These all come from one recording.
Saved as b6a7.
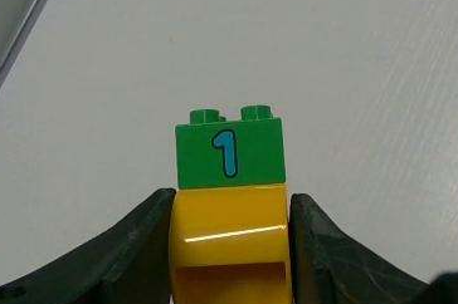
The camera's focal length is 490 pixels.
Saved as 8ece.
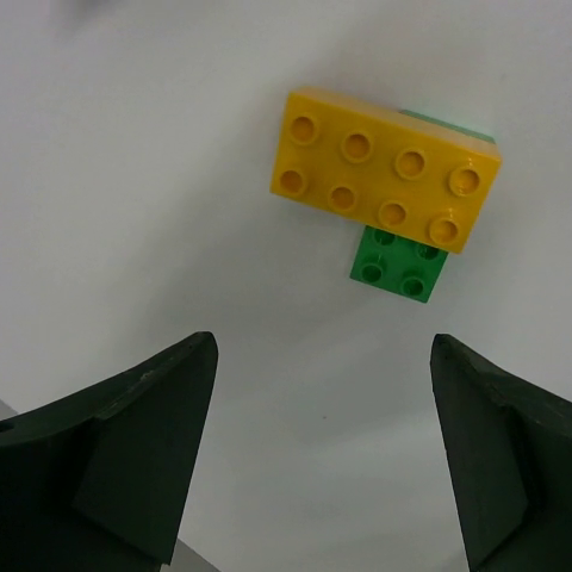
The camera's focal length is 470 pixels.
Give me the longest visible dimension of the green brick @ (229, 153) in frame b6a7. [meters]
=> 0.031 m.
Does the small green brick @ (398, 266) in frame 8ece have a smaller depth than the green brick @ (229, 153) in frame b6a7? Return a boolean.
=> False
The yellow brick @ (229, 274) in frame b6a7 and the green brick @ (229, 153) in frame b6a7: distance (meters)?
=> 0.035 m.
